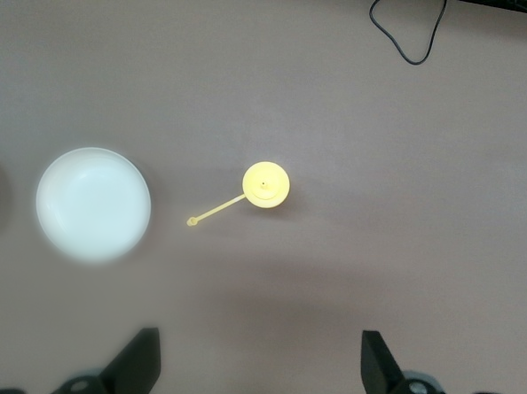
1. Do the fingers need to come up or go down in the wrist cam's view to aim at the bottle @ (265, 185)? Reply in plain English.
Direction: up.
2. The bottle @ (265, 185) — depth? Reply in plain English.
Roughly 45.1 centimetres.
